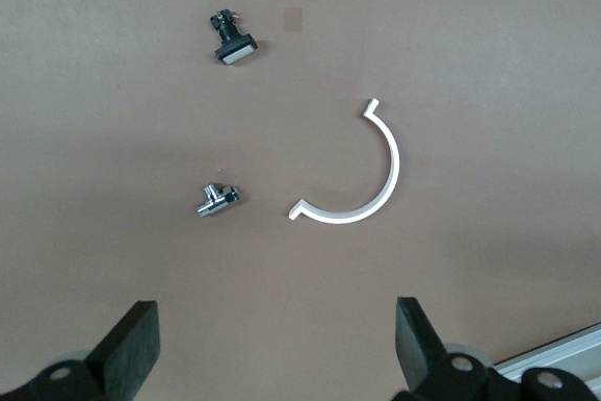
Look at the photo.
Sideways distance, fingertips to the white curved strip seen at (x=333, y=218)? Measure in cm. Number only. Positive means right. +4.8
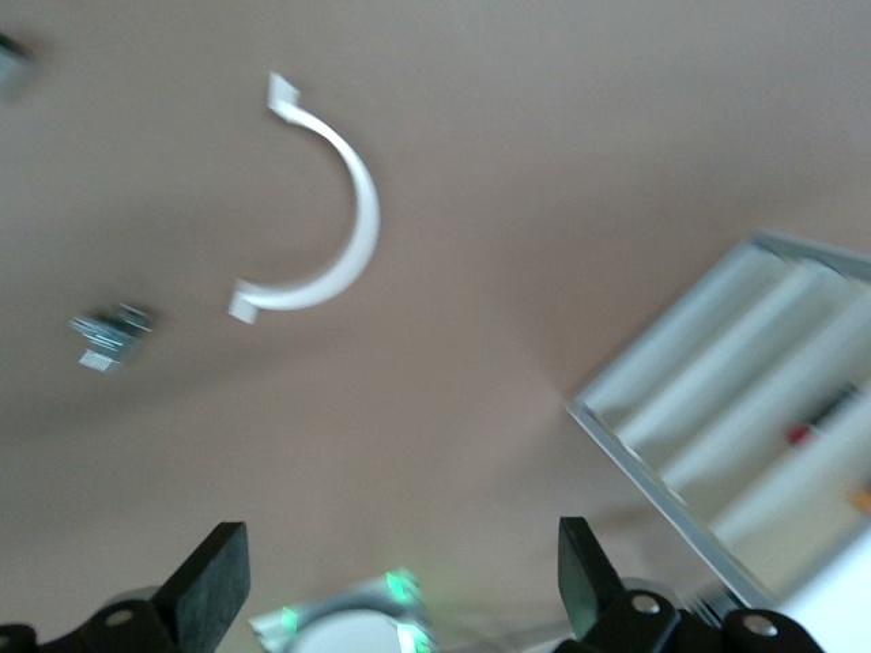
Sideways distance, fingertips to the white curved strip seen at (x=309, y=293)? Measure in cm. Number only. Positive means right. -10.5
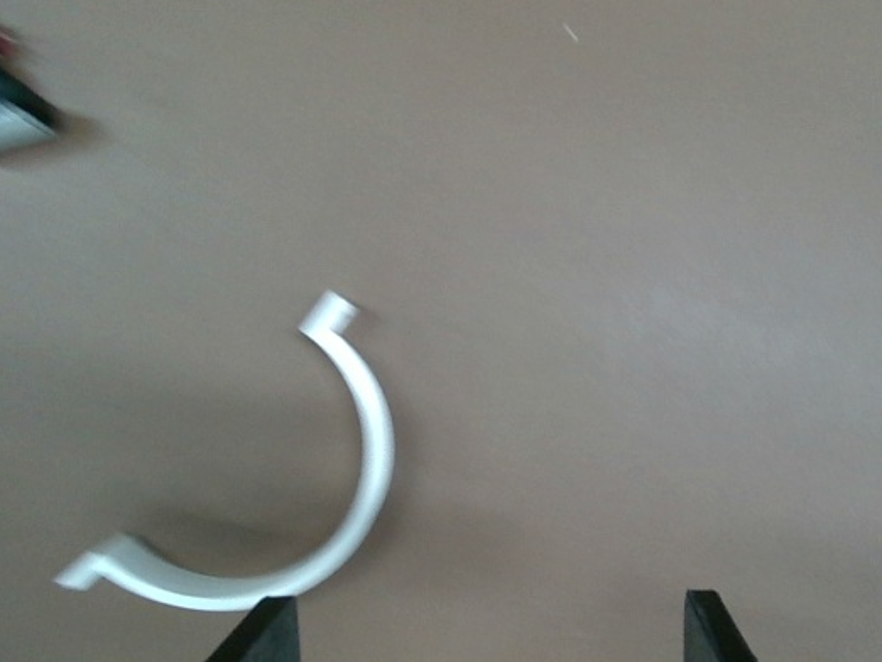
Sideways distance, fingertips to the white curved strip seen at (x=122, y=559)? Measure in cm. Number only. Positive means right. -20.0
